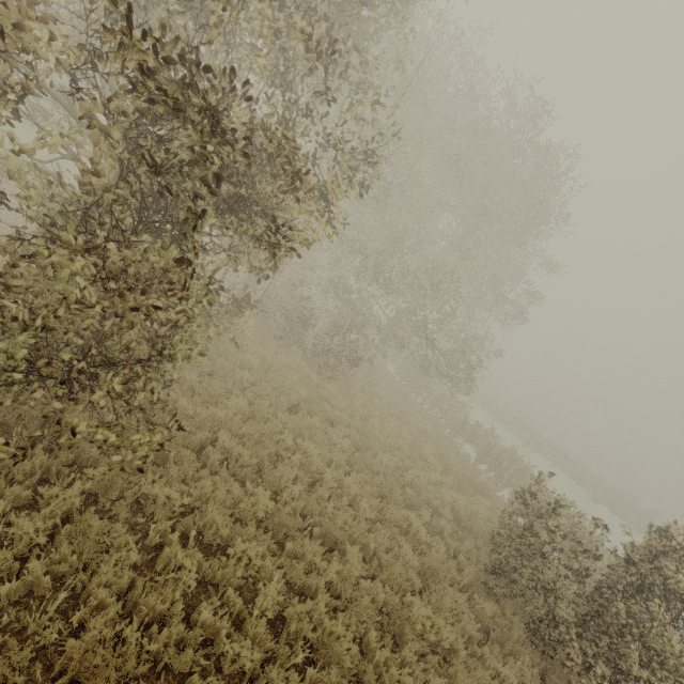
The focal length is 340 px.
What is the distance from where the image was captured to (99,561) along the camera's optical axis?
4.22 meters

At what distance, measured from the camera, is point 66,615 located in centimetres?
375

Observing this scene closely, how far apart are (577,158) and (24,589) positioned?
777 inches

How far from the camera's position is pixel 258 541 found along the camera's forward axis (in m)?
5.70

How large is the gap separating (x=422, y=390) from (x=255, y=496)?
16.0 metres

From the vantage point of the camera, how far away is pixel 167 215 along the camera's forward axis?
153 inches

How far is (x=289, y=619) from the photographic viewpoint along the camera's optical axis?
15.5 feet

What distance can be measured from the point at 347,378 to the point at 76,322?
12.8 meters

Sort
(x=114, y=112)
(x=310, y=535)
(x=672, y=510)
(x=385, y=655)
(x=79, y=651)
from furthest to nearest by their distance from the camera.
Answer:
1. (x=672, y=510)
2. (x=310, y=535)
3. (x=385, y=655)
4. (x=79, y=651)
5. (x=114, y=112)

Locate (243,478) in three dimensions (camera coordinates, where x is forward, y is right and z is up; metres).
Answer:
(6.96, -2.01, -2.77)

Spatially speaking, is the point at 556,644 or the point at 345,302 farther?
the point at 345,302

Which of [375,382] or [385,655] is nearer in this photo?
[385,655]

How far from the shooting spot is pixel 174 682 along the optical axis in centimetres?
378

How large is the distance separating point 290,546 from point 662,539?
7474 millimetres

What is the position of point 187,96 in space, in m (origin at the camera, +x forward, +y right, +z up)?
(3.00, -1.35, 2.15)

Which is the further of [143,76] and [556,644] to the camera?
[556,644]

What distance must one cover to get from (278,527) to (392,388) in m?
13.6

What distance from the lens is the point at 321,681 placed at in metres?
4.41

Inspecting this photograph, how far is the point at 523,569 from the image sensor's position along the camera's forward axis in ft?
24.9

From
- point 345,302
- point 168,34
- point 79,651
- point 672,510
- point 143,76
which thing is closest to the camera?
point 143,76

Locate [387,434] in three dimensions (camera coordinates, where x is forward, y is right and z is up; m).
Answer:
(13.14, 1.75, -3.55)
